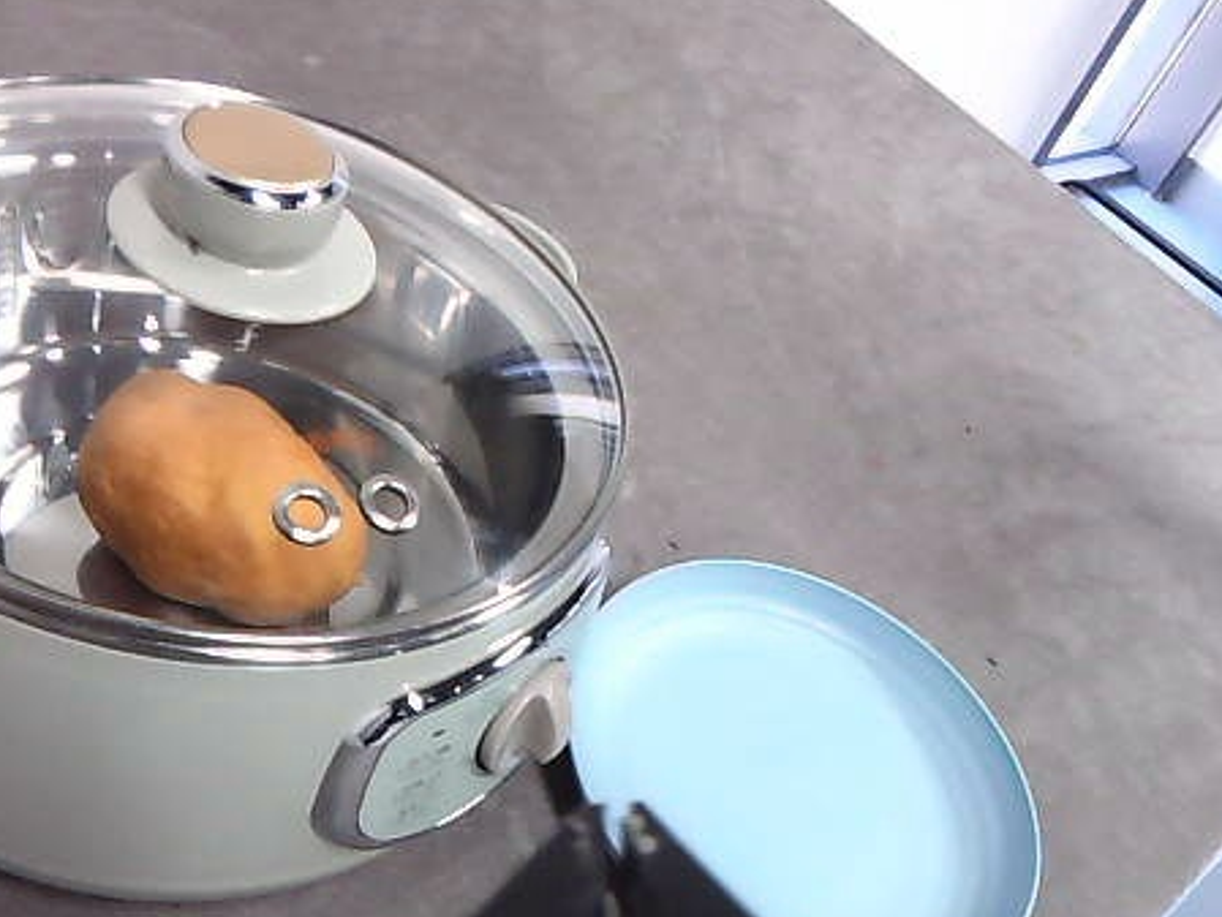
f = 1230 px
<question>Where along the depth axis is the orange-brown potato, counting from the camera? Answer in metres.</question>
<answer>Approx. 0.358 m.</answer>
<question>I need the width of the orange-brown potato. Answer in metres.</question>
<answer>Approx. 0.088 m.</answer>
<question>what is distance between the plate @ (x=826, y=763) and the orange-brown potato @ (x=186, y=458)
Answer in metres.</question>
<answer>Approx. 0.278 m.</answer>
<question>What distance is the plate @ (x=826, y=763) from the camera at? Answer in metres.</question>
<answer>Approx. 0.504 m.</answer>
